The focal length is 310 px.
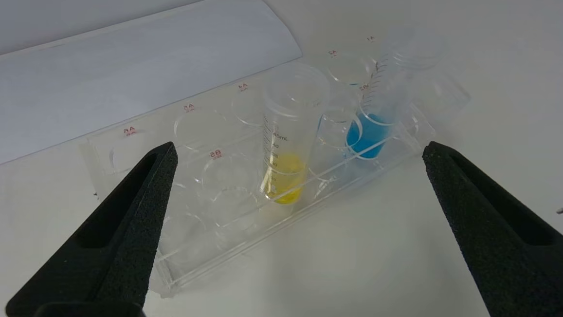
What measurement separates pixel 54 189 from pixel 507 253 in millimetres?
267

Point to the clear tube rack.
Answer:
(211,261)

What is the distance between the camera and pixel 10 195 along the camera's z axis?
21.9 centimetres

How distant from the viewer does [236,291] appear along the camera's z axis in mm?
210

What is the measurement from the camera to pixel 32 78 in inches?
10.32

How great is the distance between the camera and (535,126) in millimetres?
320

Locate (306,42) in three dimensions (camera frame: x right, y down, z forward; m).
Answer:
(0.027, -0.121, 0.331)

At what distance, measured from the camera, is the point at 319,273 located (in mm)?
224

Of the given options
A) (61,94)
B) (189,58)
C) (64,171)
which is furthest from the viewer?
(189,58)

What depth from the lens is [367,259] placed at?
233mm

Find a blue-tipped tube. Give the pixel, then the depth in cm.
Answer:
(374,116), 20.9 cm

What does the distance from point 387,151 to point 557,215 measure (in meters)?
0.16

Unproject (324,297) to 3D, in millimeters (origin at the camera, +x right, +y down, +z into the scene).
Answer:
(30, 96, 216)

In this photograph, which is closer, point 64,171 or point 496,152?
point 64,171

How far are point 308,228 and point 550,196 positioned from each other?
225 millimetres

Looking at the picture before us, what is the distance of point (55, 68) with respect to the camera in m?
0.27

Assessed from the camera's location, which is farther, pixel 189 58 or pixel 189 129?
pixel 189 58

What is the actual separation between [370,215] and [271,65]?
168 millimetres

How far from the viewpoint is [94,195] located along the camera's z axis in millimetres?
228
